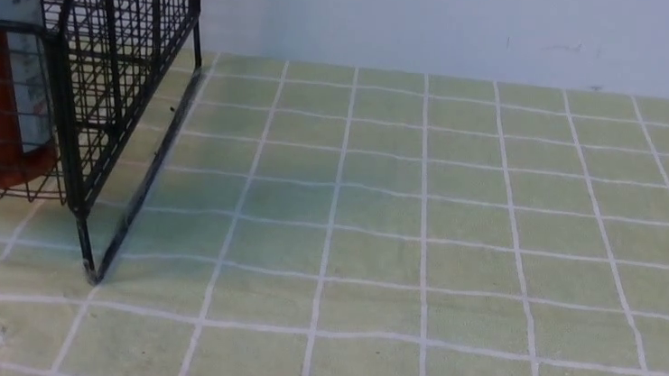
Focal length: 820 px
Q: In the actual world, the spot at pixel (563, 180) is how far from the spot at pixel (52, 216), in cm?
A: Between the spot at pixel (563, 180) and the spot at pixel (52, 216), the distance is 28.1 cm.
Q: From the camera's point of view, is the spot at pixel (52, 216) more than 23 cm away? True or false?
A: True.
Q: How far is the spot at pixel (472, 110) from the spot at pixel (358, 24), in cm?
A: The distance separating the spot at pixel (472, 110) and the spot at pixel (358, 24) is roughly 9.9 cm.
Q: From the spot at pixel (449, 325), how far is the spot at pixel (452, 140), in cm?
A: The vector from the spot at pixel (449, 325) to the spot at pixel (452, 140) has a length of 16.8 cm.
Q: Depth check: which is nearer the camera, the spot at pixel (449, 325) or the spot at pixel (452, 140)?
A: Between the spot at pixel (449, 325) and the spot at pixel (452, 140), the one closer to the camera is the spot at pixel (449, 325).
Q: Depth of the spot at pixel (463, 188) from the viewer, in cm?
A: The estimated depth of the spot at pixel (463, 188) from the camera is 46.3 cm.
